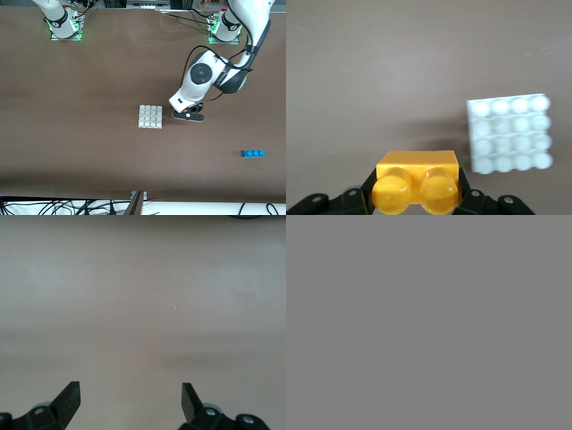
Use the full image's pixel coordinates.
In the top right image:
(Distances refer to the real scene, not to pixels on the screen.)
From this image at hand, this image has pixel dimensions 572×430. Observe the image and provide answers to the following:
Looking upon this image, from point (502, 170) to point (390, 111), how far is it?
21.6 centimetres

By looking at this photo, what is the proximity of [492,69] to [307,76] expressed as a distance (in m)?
0.321

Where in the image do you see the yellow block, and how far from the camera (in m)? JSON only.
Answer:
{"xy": [416, 185], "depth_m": 0.131}

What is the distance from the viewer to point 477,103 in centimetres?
28.9

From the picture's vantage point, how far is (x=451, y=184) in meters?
0.118

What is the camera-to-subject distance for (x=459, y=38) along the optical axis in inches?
11.42

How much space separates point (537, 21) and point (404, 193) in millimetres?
328

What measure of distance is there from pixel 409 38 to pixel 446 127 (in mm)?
164

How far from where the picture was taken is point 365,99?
0.302 metres

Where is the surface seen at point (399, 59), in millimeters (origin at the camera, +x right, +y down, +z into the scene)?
(-53, -85, 295)

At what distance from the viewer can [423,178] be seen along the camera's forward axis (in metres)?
0.126

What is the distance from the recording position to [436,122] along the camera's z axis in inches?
11.94

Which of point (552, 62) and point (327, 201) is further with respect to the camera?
point (552, 62)

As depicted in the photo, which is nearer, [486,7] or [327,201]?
[327,201]

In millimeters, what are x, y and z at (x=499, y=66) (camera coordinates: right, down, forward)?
(116, -73, 293)

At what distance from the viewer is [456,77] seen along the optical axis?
296 millimetres

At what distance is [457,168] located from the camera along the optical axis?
134mm
